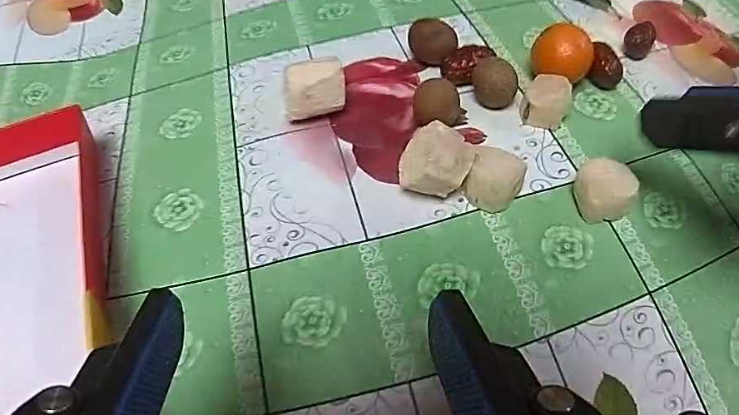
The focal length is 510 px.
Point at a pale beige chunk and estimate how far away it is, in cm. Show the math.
Position in the image: (438, 156)
Opposite edges: (419, 192), (453, 129)
Apparent size = √((453 - 419)² + (192 - 129)²) = 72 px
Real size ≈ 2.7 cm
Depth = focal length · real size / apparent size = 510 · 2.7 / 72 = 19.1 cm
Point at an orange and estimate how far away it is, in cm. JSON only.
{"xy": [562, 51], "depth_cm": 21.2}
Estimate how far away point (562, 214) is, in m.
0.181
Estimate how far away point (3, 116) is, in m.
0.287
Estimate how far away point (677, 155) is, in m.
0.189
